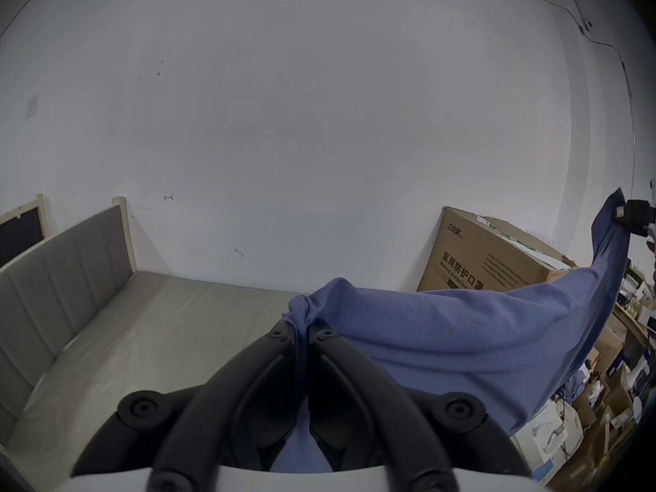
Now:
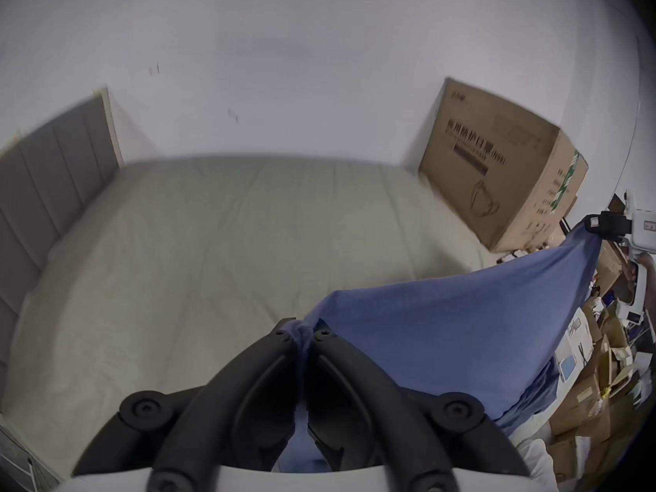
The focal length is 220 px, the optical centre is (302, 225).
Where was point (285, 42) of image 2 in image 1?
[288, 189]
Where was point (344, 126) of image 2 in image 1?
[342, 267]
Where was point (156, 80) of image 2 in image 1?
[169, 207]
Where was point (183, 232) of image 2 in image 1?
[189, 372]
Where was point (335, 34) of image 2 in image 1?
[336, 180]
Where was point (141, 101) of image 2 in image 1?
[155, 222]
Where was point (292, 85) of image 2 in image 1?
[294, 231]
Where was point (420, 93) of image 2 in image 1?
[417, 228]
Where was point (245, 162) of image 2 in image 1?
[248, 299]
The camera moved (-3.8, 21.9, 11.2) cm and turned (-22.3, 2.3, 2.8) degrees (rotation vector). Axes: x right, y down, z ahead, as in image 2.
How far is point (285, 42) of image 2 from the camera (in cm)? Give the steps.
Same point in image 1: (288, 189)
Lens distortion: too large to triangulate
Depth by eye ~ 62.7 cm
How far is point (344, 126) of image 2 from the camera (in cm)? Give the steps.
Same point in image 1: (342, 267)
Lens distortion: too large to triangulate
Depth by eye ~ 87.9 cm
